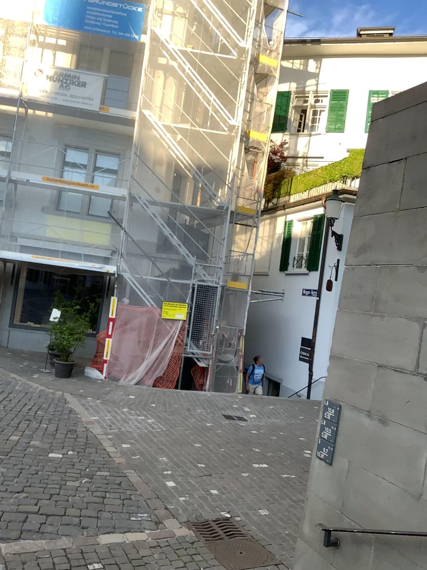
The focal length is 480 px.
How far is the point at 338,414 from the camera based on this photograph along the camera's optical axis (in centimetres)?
281

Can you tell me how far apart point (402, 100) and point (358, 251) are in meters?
0.91

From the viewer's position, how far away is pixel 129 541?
4.14m

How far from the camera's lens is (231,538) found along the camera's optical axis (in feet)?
14.6

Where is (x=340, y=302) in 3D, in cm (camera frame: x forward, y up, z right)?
(295, -15, 79)

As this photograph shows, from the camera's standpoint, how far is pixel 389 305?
260 centimetres

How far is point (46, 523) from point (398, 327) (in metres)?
3.55

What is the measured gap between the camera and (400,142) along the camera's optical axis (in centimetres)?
274

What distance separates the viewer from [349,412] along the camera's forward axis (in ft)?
8.93

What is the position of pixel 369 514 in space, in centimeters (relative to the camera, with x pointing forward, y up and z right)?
(246, -122, 81)

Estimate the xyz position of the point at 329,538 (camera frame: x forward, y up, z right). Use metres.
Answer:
(2.71, -1.48, 0.66)

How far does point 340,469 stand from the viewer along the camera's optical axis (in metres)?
2.71

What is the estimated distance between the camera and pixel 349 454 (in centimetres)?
266

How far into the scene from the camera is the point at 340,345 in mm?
2893
